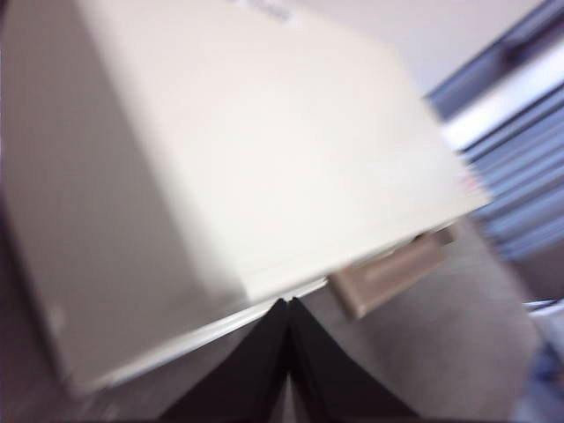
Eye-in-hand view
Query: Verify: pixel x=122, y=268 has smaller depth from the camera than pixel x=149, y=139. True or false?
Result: False.
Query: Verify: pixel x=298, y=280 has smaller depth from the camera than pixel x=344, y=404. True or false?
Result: False.
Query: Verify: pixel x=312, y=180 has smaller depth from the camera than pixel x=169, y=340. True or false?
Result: False.
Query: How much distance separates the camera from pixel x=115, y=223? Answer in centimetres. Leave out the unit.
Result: 16.9
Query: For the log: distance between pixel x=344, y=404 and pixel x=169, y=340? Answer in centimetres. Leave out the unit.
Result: 10.9
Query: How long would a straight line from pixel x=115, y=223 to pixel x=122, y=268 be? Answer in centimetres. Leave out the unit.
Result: 2.0
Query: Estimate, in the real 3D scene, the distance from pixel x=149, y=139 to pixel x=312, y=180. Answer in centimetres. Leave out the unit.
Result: 8.2
